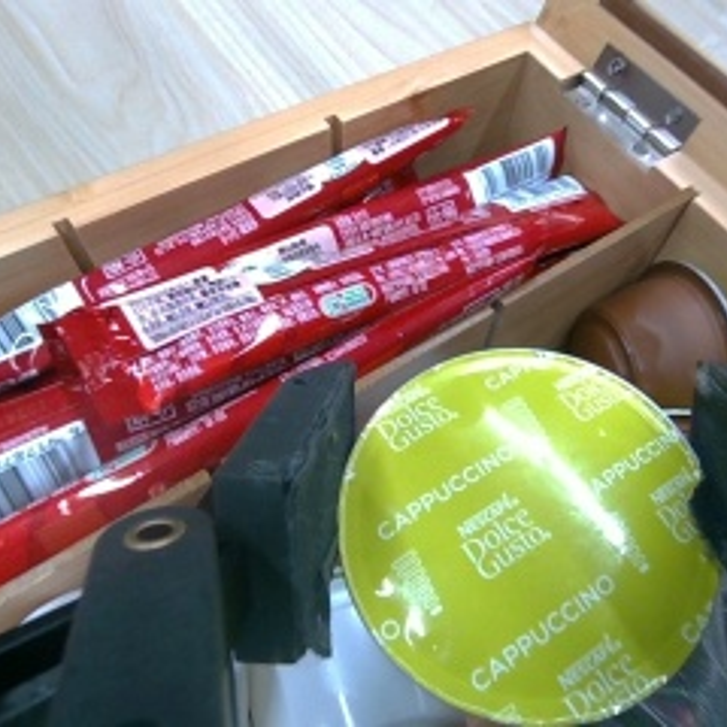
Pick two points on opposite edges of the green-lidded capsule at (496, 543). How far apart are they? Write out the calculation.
Actual size ≈ 4.2 cm
Edge pixels: (347, 575), (688, 504)
Apparent size = √((688 - 347)² + (575 - 504)²) = 348 px
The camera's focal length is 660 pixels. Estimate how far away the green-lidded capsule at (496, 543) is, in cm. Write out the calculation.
Distance from the camera = focal length · actual size / apparent size = 660 · 4.2 / 348 = 8.0 cm
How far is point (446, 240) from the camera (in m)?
0.162
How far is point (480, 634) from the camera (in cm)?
7.2
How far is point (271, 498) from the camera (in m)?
0.063
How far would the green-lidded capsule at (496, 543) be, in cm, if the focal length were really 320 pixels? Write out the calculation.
Distance from the camera = focal length · actual size / apparent size = 320 · 4.2 / 348 = 3.9 cm
